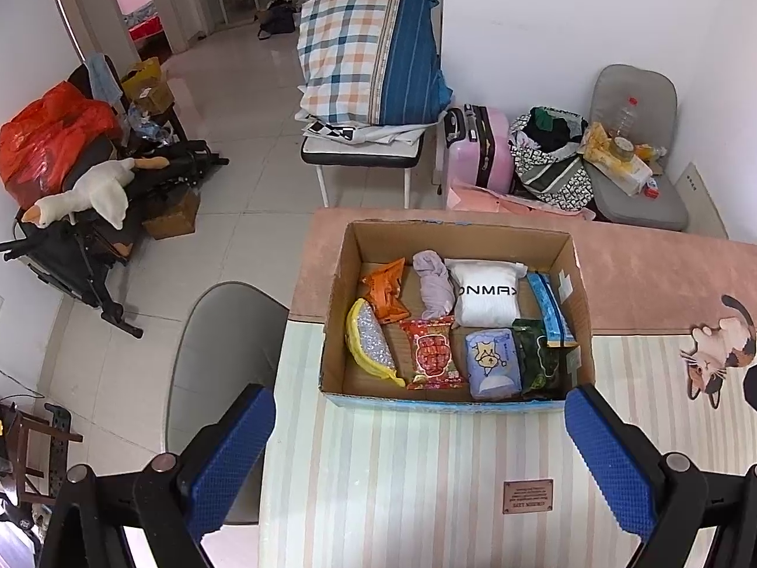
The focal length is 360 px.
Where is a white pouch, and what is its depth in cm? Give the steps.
Pixel: (488, 286)
Edge pixels: (483, 326), (486, 260)
Size in the image = √((486 - 483)² + (326 - 260)²) = 66 px
Physical size ≈ 10.1 cm
Depth = focal length × physical size / size in the image = 360 × 10.1 / 66 = 55.1 cm
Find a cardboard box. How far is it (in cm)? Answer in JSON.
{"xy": [170, 218], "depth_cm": 144.7}
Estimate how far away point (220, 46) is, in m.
2.782
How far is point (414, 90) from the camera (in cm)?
106.8
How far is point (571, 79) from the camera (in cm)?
107.8
